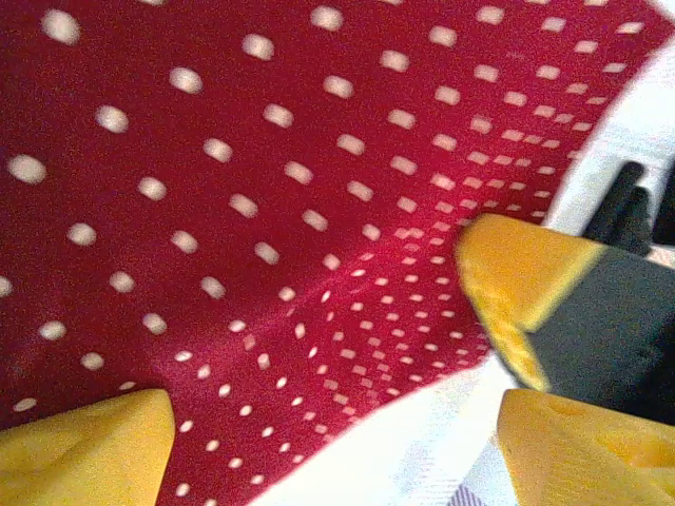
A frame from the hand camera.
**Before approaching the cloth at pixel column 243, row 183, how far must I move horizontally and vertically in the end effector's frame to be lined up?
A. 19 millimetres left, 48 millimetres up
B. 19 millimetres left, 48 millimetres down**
A. 19 millimetres left, 48 millimetres up

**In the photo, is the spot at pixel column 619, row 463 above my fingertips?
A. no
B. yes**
A. no

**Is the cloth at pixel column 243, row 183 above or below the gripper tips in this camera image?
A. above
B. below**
A. above

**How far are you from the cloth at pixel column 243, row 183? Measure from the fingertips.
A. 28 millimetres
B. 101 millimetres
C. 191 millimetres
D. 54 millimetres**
D. 54 millimetres

